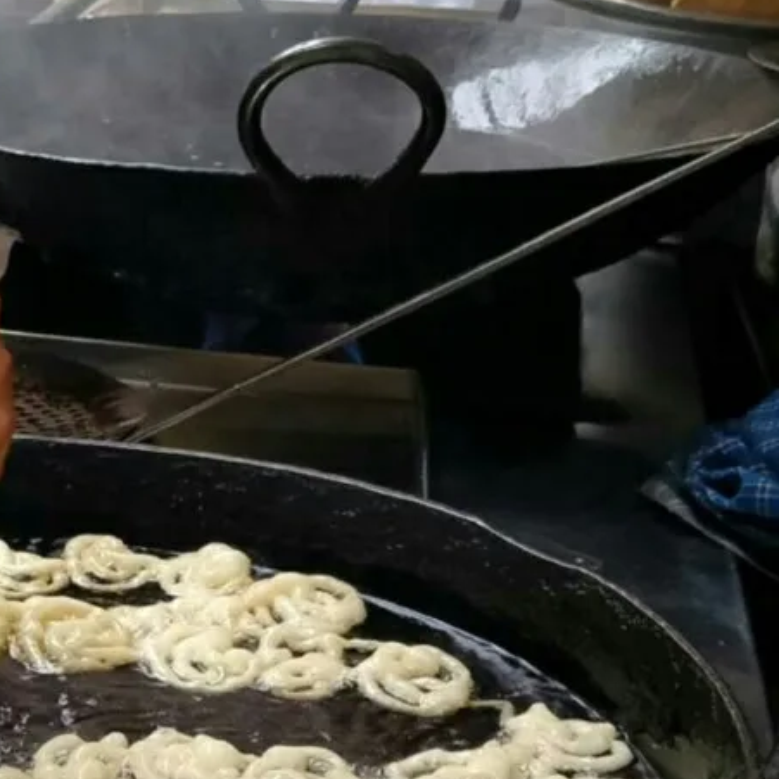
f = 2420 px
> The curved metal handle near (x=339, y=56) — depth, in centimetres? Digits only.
128.8
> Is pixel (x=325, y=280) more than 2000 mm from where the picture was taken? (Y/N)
N
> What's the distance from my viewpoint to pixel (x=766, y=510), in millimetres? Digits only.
1409
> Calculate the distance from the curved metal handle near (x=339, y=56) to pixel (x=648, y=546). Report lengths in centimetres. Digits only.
36.0
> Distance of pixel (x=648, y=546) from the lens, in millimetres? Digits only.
1432
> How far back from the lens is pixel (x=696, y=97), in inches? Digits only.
67.4
